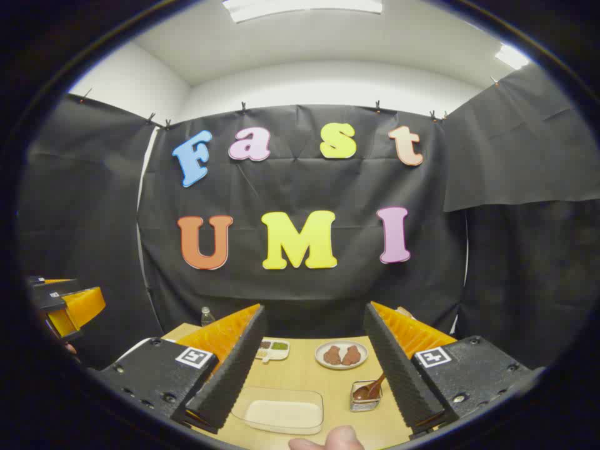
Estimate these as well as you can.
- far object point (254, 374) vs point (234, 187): point (234, 187)
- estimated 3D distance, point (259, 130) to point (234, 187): 39.6 cm
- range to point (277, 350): 65.0 cm
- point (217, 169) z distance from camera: 97.3 cm
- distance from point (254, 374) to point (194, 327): 49.5 cm
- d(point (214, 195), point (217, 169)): 16.4 cm
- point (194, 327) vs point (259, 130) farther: point (259, 130)
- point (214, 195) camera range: 96.2 cm
